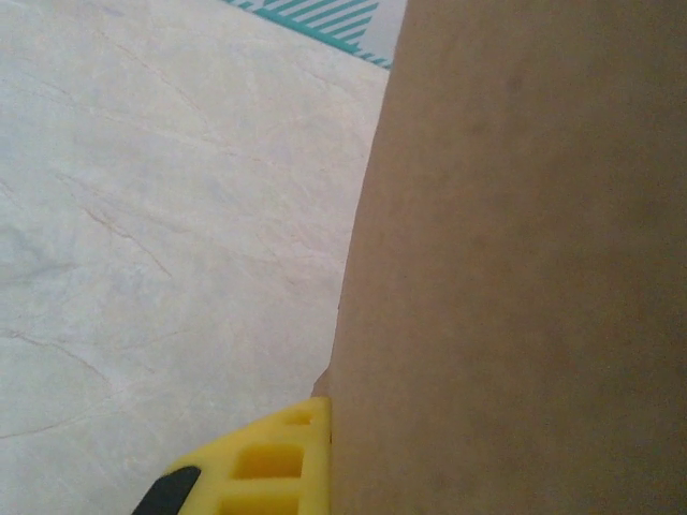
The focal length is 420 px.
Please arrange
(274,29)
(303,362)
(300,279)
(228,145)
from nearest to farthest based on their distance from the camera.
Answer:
(303,362) < (300,279) < (228,145) < (274,29)

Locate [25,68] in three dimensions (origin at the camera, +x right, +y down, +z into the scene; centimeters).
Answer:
(-16.8, -10.3, 22.5)

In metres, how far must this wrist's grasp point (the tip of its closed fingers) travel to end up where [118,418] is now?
0.121

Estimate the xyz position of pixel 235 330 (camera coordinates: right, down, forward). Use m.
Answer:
(-0.050, 0.035, 0.205)

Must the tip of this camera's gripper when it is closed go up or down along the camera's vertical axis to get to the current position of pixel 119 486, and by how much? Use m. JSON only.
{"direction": "down", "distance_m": 0.052}

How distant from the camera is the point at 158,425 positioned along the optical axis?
17.4 cm

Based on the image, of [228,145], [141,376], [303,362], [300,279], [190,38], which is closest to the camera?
[141,376]

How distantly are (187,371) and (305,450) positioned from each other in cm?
13.6

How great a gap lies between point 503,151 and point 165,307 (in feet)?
0.600

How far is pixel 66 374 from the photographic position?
16.9 cm

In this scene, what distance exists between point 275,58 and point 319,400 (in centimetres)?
28.9

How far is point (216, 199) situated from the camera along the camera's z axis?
235 mm

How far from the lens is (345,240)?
0.847ft

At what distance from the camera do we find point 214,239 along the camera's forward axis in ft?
0.733

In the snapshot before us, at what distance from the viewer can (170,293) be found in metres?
0.201

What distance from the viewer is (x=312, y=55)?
330 mm

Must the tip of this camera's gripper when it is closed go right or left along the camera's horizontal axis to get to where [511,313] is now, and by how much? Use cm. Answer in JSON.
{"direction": "right", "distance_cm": 1.8}

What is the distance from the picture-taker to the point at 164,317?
0.195 m

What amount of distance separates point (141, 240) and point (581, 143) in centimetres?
20.5

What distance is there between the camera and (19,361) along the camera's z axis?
16.5cm

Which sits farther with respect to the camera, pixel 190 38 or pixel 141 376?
pixel 190 38

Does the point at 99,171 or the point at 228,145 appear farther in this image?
the point at 228,145

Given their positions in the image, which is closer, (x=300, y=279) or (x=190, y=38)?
(x=300, y=279)

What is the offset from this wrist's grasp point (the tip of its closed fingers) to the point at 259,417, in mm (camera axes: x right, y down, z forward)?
(-36, 37, 98)

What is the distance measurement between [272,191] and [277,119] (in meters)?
0.061

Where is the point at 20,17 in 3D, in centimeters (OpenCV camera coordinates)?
(-18.1, -13.8, 23.9)

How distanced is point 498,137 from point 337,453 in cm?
5.2
